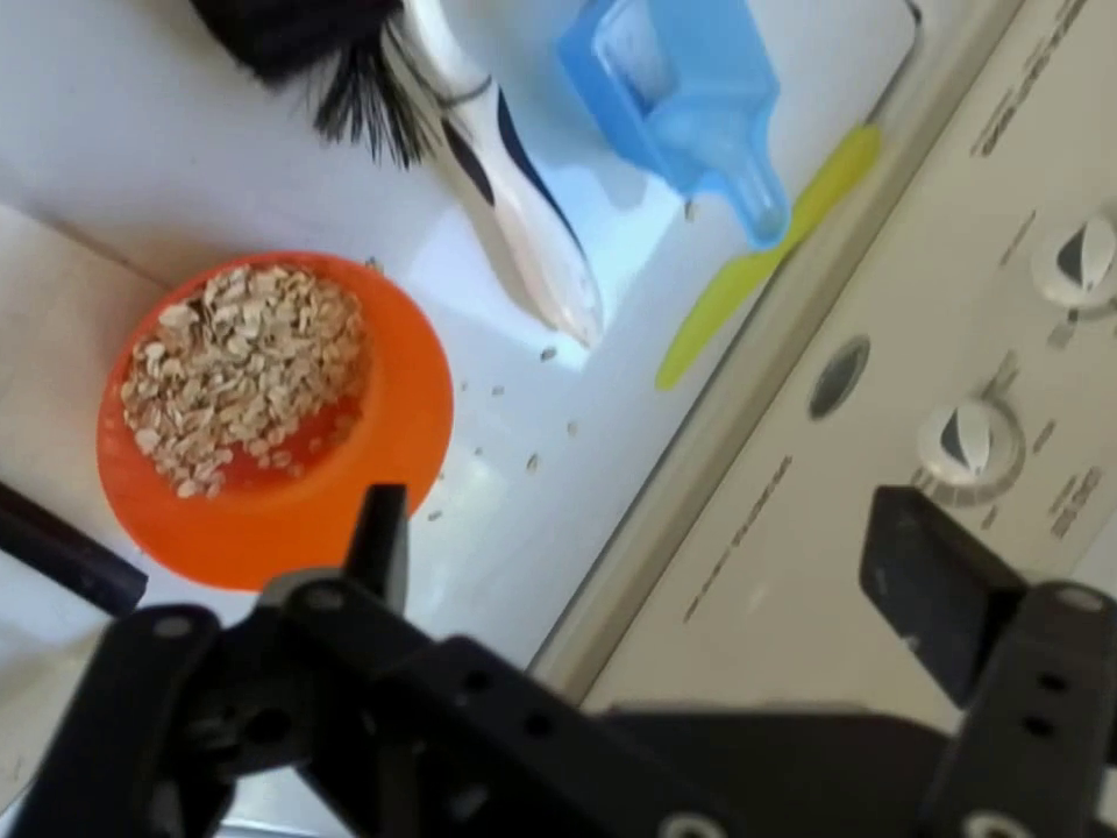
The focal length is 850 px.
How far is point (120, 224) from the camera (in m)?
0.29
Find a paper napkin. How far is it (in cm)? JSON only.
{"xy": [15, 314], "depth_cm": 28.6}
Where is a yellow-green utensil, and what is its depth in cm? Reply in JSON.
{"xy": [759, 268], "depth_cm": 44.2}
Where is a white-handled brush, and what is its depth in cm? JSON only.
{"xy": [526, 221], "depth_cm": 33.3}
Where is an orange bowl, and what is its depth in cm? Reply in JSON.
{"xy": [375, 466], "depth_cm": 34.7}
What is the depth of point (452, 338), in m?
0.36
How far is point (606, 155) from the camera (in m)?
0.37
